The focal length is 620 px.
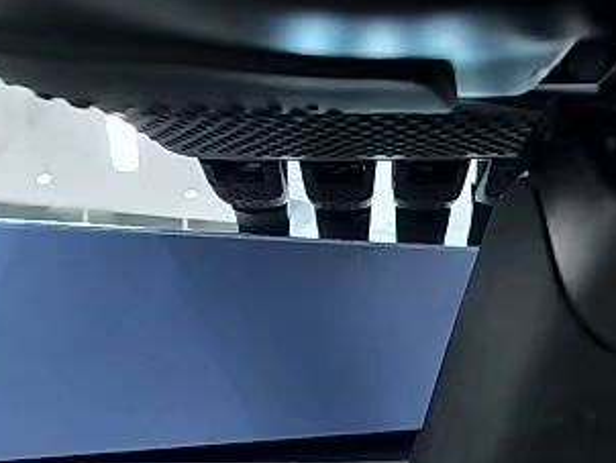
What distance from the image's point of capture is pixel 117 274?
0.356 feet

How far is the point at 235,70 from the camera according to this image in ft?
0.216

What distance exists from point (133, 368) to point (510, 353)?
0.225 ft

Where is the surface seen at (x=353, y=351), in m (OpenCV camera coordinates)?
(0.008, 0.022, 0.112)

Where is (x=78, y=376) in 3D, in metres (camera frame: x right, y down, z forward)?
(-0.037, 0.024, 0.108)

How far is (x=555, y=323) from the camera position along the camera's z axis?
0.191 ft

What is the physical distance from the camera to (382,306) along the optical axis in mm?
114

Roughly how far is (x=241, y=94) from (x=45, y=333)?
60mm

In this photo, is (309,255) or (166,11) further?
(309,255)

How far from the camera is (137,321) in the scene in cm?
10.8

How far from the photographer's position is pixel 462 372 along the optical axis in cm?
7.2

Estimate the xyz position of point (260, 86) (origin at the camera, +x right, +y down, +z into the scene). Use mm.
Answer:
(-5, -15, 68)

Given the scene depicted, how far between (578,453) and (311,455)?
6.0cm

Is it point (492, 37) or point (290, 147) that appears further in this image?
point (290, 147)

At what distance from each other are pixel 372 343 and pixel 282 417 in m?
0.021

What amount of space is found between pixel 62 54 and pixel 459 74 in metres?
0.039

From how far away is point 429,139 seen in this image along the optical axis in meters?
0.087

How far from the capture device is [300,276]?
0.372 feet

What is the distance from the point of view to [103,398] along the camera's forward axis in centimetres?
10.8

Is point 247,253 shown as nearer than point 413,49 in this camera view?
No

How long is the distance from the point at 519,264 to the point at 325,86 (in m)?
0.028
